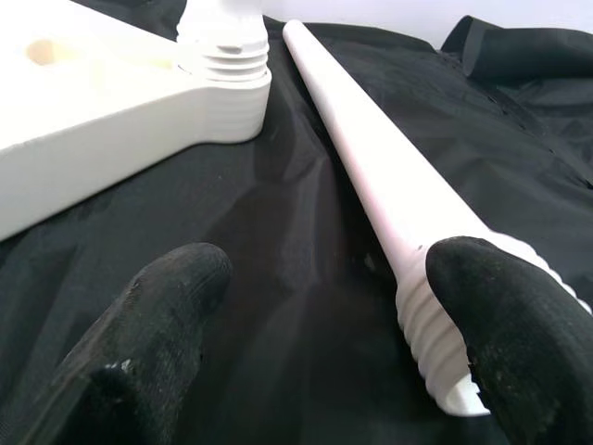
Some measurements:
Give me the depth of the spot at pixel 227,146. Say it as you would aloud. Twenty-three centimetres
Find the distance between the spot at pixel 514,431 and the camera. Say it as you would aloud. Seven centimetres
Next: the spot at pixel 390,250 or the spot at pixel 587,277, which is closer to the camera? The spot at pixel 390,250
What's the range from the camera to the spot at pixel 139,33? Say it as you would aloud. Twenty-three centimetres
